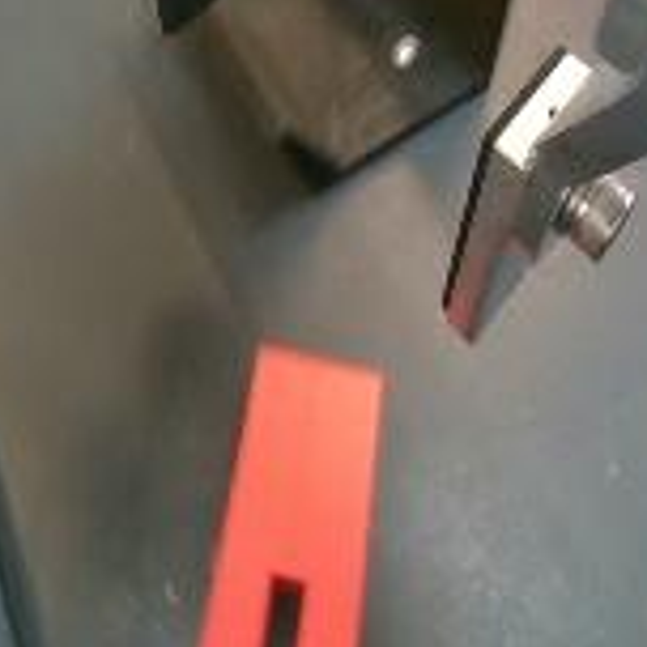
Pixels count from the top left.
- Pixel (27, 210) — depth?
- about 247 millimeters
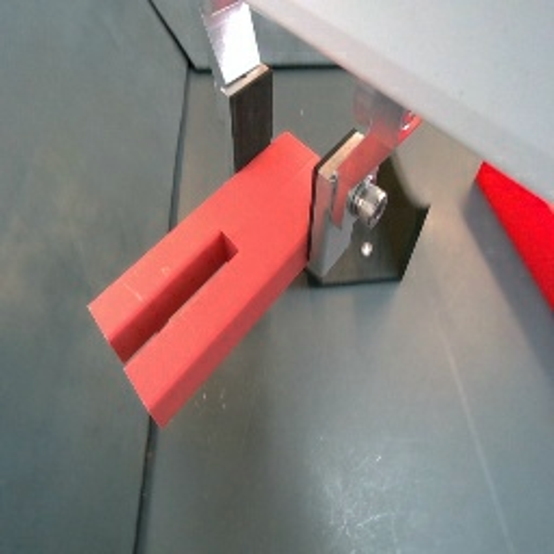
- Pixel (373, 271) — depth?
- about 317 millimeters
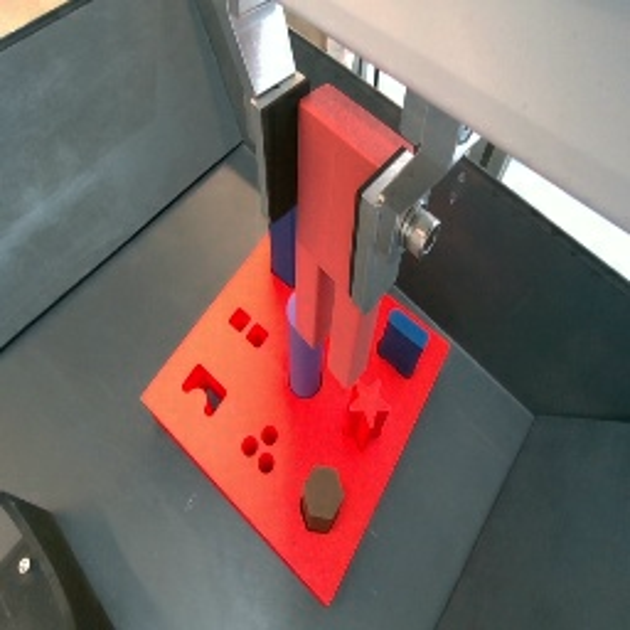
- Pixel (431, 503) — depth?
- about 395 millimeters
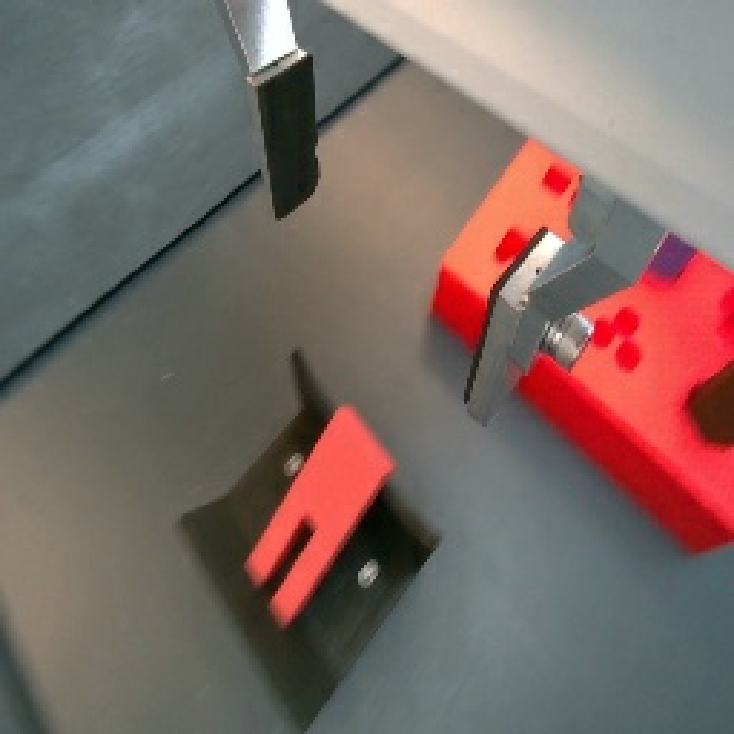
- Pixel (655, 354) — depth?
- about 304 millimeters
